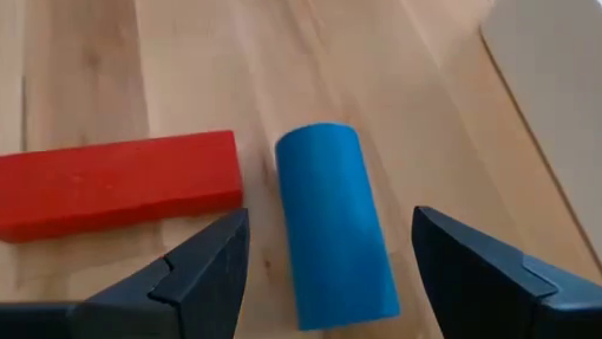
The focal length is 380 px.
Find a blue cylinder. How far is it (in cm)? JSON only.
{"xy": [333, 233], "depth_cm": 11.4}
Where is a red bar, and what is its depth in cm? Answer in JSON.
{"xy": [109, 183], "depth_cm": 12.3}
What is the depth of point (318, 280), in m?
0.112
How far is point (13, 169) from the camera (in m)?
0.118
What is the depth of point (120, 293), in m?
0.061
